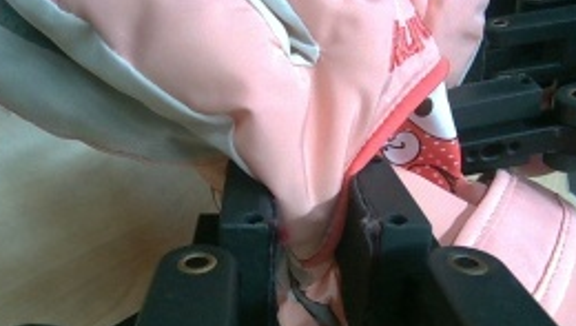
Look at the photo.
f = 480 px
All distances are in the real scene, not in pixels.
(1) How far from the point at 156,120 is the point at 60,74? Tell me briefly.
Solution: Close to 1.9 cm.
(2) Is the point at 404,127 at less than 22 cm from the camera?
Solution: yes
(3) What's the camera's distance to the point at 189,92? Tell me briefly.
Solution: About 8.1 cm.
